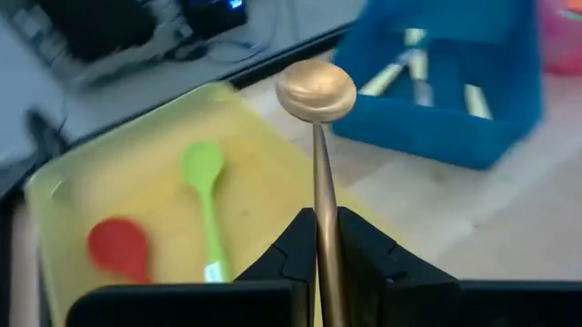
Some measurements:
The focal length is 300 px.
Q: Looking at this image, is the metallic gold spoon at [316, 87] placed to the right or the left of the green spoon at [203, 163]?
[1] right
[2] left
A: [1]
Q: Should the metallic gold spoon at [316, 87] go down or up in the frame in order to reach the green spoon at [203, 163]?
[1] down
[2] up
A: [1]
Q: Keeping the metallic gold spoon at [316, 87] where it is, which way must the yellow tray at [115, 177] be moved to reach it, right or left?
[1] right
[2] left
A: [1]
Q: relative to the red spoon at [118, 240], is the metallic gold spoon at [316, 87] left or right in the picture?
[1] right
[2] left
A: [1]
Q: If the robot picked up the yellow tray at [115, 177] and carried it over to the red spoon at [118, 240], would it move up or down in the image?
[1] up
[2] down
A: [2]
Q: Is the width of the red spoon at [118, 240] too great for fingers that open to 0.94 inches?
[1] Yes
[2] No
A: [1]
